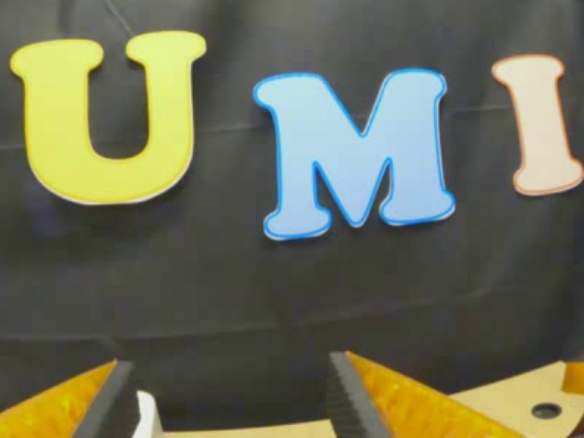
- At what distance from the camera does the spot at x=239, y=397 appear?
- 855 mm
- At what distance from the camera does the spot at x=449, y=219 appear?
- 881 mm
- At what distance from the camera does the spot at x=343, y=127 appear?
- 835 mm
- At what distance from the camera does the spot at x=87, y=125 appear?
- 779 mm
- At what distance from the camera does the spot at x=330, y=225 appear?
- 849 mm
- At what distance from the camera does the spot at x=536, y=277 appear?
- 925 mm
